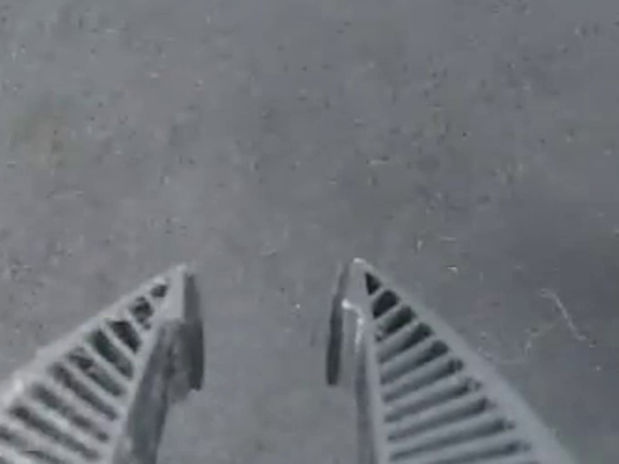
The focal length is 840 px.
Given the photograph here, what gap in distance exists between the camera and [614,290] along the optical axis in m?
0.17

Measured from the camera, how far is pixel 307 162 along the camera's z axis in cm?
19.1

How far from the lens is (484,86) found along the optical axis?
18.6 centimetres

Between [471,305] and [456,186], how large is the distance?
2.5cm

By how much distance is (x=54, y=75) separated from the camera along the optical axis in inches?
8.14

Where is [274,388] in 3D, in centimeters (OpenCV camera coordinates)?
(-0.8, 3.4, 18.5)

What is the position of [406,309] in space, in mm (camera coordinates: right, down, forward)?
(13, 11, 120)

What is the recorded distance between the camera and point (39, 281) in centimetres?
19.9

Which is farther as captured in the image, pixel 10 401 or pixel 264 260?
pixel 264 260

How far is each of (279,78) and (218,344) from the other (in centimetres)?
6.3

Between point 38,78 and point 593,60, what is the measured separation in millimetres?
131

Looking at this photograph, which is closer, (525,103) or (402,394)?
(402,394)

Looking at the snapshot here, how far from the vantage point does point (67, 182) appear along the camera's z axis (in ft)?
0.66

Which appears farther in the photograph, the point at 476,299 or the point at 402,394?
the point at 476,299

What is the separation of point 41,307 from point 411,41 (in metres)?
0.11

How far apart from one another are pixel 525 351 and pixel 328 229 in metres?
0.05

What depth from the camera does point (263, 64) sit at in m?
0.20

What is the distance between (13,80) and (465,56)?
11.2 cm

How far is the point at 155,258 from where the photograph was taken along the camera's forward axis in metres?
0.19

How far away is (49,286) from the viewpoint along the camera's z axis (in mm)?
198

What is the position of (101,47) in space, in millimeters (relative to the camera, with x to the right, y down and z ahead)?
(-52, -46, 205)
